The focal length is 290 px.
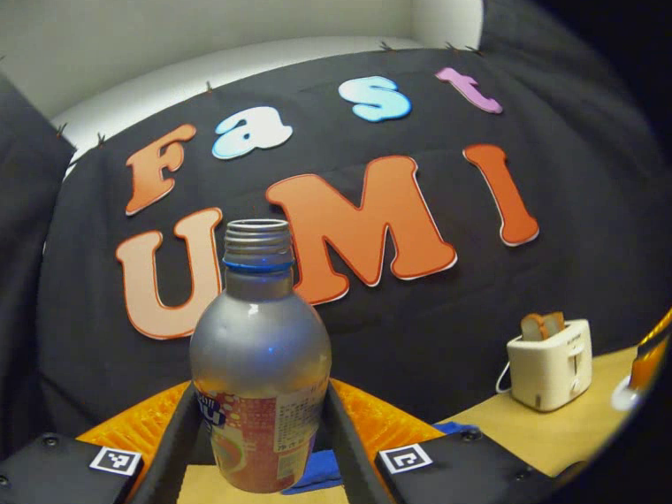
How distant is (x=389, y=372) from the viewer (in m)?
0.496

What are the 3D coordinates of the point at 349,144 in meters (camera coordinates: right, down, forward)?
(0.050, -0.313, 0.691)

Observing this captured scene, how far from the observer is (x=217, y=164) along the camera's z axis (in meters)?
0.713

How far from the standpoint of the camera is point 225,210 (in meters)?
0.605

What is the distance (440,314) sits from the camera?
0.545 meters

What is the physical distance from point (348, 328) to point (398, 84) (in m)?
0.905

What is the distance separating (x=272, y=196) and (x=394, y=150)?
343 mm

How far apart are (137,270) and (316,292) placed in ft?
1.392

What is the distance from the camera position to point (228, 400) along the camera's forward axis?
3.39 inches

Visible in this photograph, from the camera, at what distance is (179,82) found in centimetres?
131.8

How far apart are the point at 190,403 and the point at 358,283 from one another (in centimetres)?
45.4

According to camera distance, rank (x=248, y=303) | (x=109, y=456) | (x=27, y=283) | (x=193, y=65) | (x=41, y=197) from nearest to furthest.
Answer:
(x=109, y=456)
(x=248, y=303)
(x=27, y=283)
(x=41, y=197)
(x=193, y=65)

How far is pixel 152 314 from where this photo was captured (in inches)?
19.28

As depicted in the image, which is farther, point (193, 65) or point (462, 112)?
point (193, 65)

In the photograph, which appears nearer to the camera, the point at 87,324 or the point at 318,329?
the point at 318,329

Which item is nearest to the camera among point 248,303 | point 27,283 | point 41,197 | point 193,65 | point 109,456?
point 109,456

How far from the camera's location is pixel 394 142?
2.272ft

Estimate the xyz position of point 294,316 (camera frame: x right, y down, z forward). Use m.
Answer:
(-0.015, 0.027, 0.099)

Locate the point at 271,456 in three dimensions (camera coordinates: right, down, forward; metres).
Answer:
(-0.021, 0.108, 0.097)

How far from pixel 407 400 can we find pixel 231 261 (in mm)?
546

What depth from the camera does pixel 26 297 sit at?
40.1cm

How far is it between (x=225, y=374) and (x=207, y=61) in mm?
2230

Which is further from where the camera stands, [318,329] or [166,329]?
[166,329]
